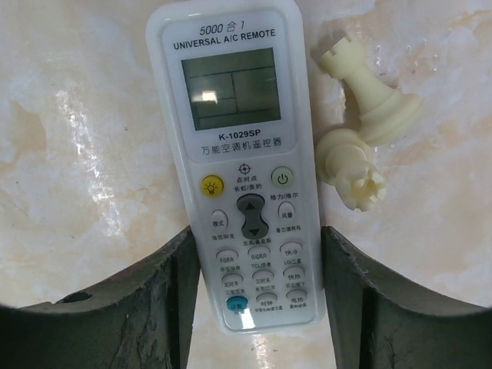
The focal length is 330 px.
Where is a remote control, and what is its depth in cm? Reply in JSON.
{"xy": [227, 45], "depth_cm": 10.4}
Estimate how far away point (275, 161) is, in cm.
11.7
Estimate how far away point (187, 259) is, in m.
0.116
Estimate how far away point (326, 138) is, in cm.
13.2
